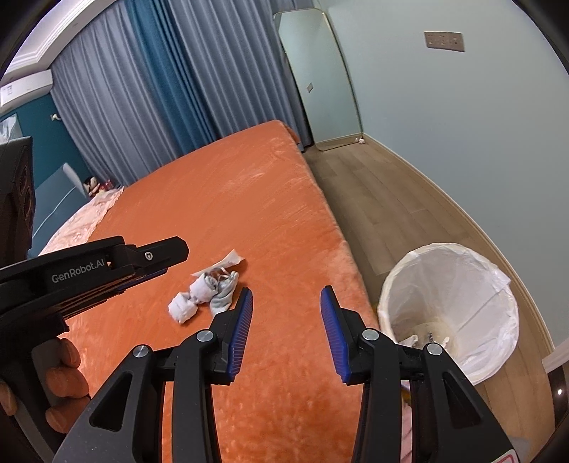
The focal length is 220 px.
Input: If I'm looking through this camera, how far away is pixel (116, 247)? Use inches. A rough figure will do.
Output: 3 in
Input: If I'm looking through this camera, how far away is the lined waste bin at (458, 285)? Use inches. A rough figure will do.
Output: 13 in
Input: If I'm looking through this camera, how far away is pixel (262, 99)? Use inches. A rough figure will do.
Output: 64 in
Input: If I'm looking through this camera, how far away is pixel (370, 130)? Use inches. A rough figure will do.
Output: 67 in
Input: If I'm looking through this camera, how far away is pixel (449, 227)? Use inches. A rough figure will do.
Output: 36 in
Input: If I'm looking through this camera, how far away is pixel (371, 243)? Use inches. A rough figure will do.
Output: 40 in
